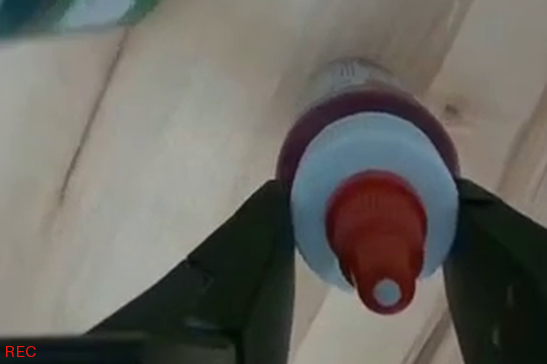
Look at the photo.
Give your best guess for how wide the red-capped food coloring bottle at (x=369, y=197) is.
That'd be about 3.5 centimeters.
